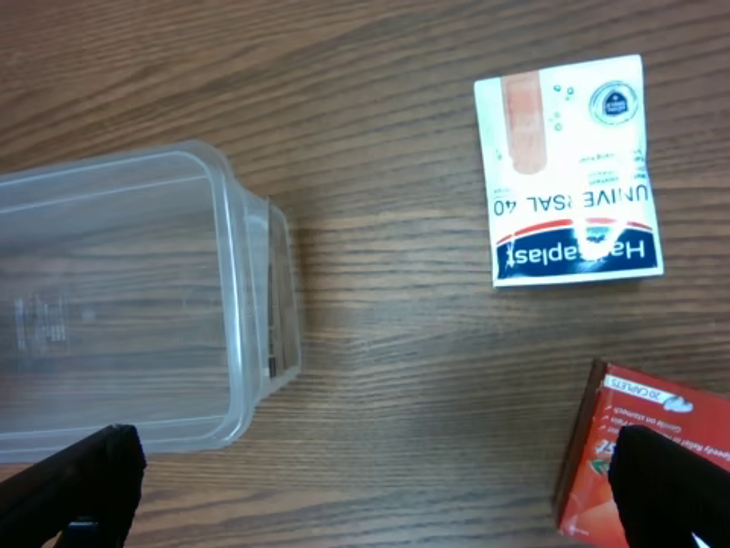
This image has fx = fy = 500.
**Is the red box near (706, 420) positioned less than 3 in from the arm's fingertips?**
no

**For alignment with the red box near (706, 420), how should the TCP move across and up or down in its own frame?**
6.1 in to the right and 3.3 in down

